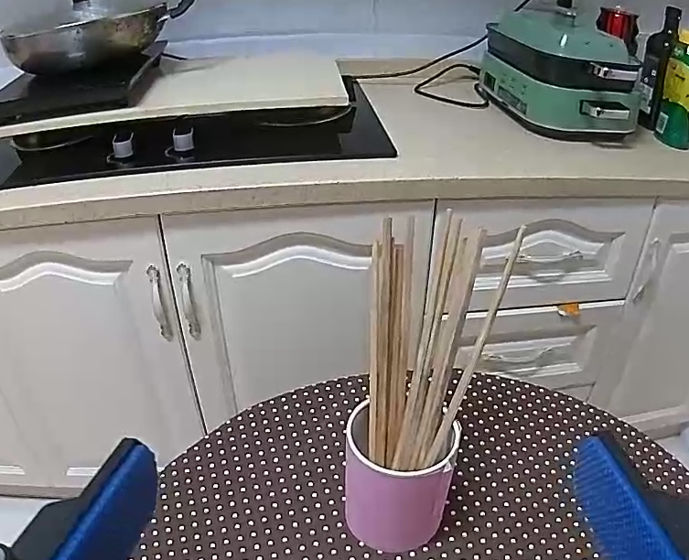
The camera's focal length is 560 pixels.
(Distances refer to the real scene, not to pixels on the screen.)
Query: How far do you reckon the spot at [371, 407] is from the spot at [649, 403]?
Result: 106.9cm
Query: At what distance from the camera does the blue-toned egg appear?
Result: I don't see a blue-toned egg.
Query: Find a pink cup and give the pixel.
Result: [397, 497]
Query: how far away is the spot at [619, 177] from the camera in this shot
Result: 81.6cm
